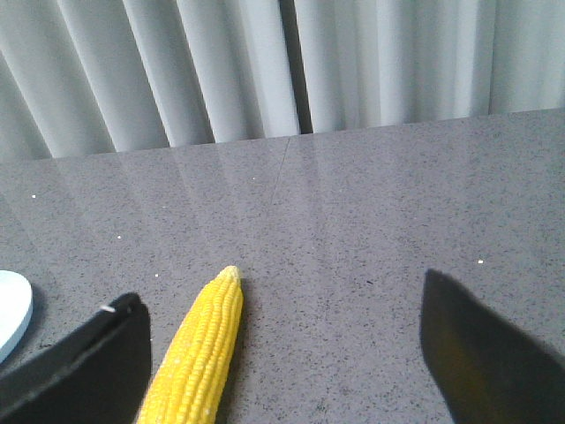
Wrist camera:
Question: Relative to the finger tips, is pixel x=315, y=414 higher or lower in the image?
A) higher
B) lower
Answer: B)

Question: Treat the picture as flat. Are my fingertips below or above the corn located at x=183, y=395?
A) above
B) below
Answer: A)

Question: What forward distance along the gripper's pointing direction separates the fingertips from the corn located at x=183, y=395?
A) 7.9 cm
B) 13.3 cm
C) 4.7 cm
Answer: B)

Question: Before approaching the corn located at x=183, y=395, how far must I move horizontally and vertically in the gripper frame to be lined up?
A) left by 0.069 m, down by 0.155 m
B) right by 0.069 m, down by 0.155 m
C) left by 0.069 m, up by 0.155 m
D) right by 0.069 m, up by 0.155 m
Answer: A)

